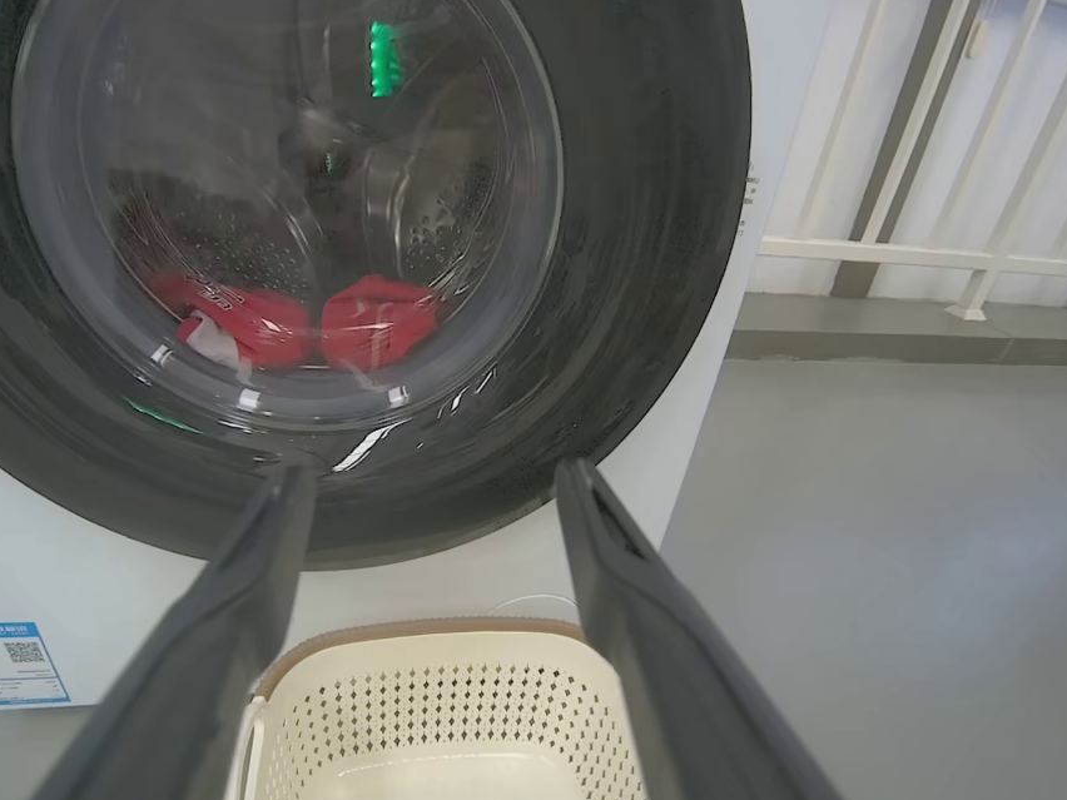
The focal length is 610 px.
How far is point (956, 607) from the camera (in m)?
0.71
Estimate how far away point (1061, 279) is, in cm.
152.7
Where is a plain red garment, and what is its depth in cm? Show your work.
Pixel: (378, 319)
Opposite edges: (322, 323), (437, 323)
Span in the image = 437 - 322 = 115 px
Actual span: about 8.8 cm
Depth = focal length * actual span / span in the image = 610 * 8.8 / 115 = 46.7 cm
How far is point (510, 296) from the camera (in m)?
0.40
